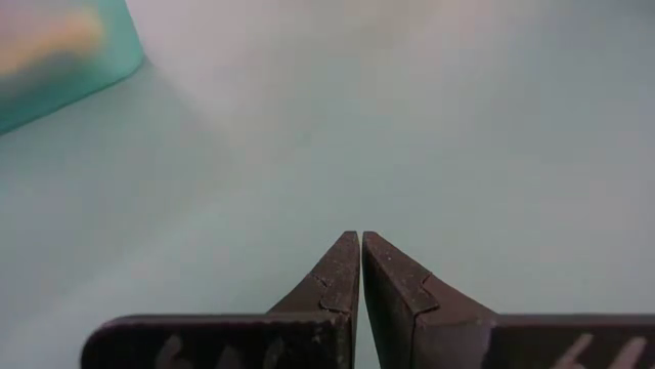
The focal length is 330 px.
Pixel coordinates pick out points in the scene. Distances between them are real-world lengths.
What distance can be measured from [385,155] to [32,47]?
17.9 centimetres

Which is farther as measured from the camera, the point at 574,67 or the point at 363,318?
the point at 574,67

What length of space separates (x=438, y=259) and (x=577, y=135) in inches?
4.50

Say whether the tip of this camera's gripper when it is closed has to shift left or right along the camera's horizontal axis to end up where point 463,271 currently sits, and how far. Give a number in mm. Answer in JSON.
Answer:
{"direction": "right", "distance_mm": 46}

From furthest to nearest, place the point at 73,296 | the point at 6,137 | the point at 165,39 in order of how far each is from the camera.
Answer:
the point at 165,39, the point at 6,137, the point at 73,296

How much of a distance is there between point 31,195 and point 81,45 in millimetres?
78

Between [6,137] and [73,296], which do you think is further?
[6,137]

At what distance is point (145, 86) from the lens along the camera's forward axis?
0.613 ft

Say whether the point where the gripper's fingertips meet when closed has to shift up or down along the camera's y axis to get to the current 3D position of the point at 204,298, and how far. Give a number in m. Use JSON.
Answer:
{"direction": "down", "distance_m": 0.025}

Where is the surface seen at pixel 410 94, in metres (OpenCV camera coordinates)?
(0.046, -0.054, 0.191)

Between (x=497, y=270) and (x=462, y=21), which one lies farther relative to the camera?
(x=462, y=21)

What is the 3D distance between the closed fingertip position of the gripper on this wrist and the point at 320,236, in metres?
0.039

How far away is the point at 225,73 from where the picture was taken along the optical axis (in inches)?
7.66

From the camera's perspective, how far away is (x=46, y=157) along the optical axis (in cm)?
16.1

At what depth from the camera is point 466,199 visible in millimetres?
157

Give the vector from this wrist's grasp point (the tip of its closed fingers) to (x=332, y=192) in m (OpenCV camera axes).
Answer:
(-0.009, -0.017, 0.047)

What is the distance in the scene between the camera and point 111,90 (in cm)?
18.4

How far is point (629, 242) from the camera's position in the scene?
0.488ft

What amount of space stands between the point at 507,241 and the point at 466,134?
6.1cm

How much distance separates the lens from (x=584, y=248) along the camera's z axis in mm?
147

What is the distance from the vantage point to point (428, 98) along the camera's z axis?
190 mm

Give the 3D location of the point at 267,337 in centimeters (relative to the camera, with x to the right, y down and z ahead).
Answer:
(-0.7, 1.6, 3.5)

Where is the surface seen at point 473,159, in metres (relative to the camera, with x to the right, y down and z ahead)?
(0.073, -0.015, 0.170)

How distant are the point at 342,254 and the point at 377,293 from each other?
1.3cm

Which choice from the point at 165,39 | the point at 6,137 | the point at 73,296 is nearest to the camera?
the point at 73,296

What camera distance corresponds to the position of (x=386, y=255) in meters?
0.086

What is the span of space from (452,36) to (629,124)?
0.115 m
